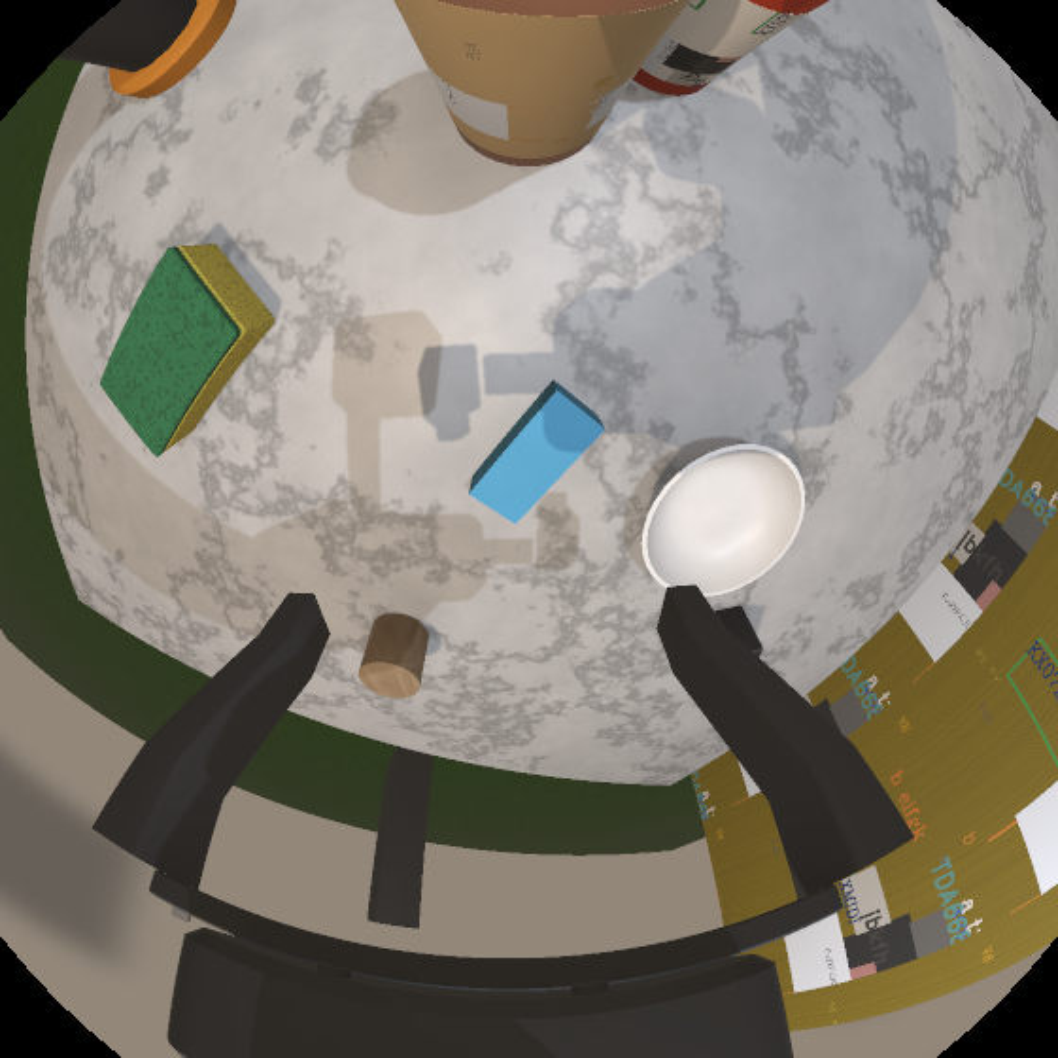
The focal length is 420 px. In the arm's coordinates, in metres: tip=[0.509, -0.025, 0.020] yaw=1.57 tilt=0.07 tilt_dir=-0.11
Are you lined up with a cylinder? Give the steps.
Cylinder: pixel (395, 656)
Going straight down, the gripper lands at: (498, 461)
Offset right in the image ≈ -0.075 m
Offset up in the image ≈ -0.129 m
Image right, in the arm's axes = (cos(yaw), sin(yaw)) = (cos(1.57), sin(1.57)) = (0.001, 1.000)
Image up, in the arm's axes = (-sin(yaw), cos(yaw)) = (-1.000, 0.001)
Move = offset right × image right + offset up × image up = -0.075 × (0.001, 1.000) + (-0.129) × (-1.000, 0.001) = (0.129, -0.075) m
Goal = tip + move = (0.509, -0.025) + (0.129, -0.075) = (0.638, -0.100) m
Distance to move = √(0.129² + (-0.075)²) = 0.149 m
Lined up (within 0.02 m)? 0.149 ≥ 0.02, so no
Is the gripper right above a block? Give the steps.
Block: pixel (535, 452)
Going straight down, the gripper lands at: (498, 461)
Offset right in the image ≈ 0.018 m
Offset up in the image ≈ 0.004 m
Image right, in the arm's axes = (cos(yaw), sin(yaw)) = (cos(1.57), sin(1.57)) = (0.001, 1.000)
Image up, in the arm's axes = (-sin(yaw), cos(yaw)) = (-1.000, 0.001)
Move = offset right × image right + offset up × image up = 0.018 × (0.001, 1.000) + 0.004 × (-1.000, 0.001) = (-0.004, 0.018) m
Goal = tip + move = (0.509, -0.025) + (-0.004, 0.018) = (0.505, -0.007) m
Distance to move = √((-0.004)² + 0.018²) = 0.018 m
Lined up (within 0.02 m)? 0.018 < 0.02, so yes
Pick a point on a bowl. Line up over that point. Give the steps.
Bowl: pixel (724, 518)
Going straight down, the gripper lands at: (498, 461)
Offset right in the image ≈ 0.139 m
Offset up in the image ≈ -0.048 m
Image right, in the arm's axes = (cos(yaw), sin(yaw)) = (cos(1.57), sin(1.57)) = (0.001, 1.000)
Image up, in the arm's axes = (-sin(yaw), cos(yaw)) = (-1.000, 0.001)
Move = offset right × image right + offset up × image up = 0.139 × (0.001, 1.000) + (-0.048) × (-1.000, 0.001) = (0.048, 0.139) m
Goal = tip + move = (0.509, -0.025) + (0.048, 0.139) = (0.557, 0.114) m
Distance to move = √(0.048² + 0.139²) = 0.147 m
Already lined up (within 0.02 m)? 0.147 ≥ 0.02, so no
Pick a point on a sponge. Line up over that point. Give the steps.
Sponge: pixel (182, 344)
Going straight down, the gripper lands at: (498, 461)
Offset right in the image ≈ -0.149 m
Offset up in the image ≈ 0.083 m
Image right, in the arm's axes = (cos(yaw), sin(yaw)) = (cos(1.57), sin(1.57)) = (0.001, 1.000)
Image up, in the arm's axes = (-sin(yaw), cos(yaw)) = (-1.000, 0.001)
Move = offset right × image right + offset up × image up = -0.149 × (0.001, 1.000) + 0.083 × (-1.000, 0.001) = (-0.083, -0.149) m
Goal = tip + move = (0.509, -0.025) + (-0.083, -0.149) = (0.426, -0.174) m
Distance to move = √((-0.083)² + (-0.149)²) = 0.171 m
Already lined up (within 0.02 m)? 0.171 ≥ 0.02, so no
